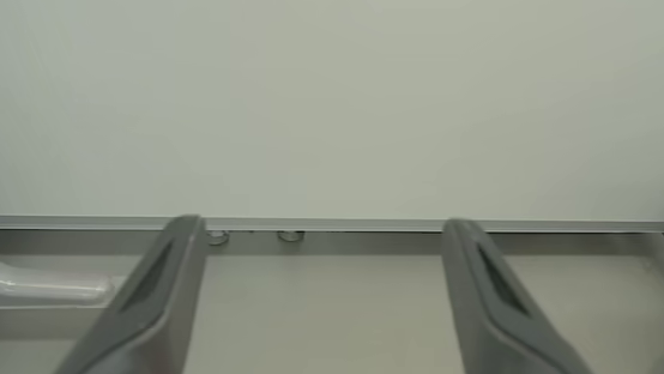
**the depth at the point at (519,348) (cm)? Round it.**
about 8 cm

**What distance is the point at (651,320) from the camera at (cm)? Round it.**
about 79 cm

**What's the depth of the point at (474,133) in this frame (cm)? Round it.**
about 71 cm

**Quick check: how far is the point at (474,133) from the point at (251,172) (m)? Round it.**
about 0.27 m

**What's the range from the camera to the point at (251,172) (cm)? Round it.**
about 70 cm

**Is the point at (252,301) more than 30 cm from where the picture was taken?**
yes

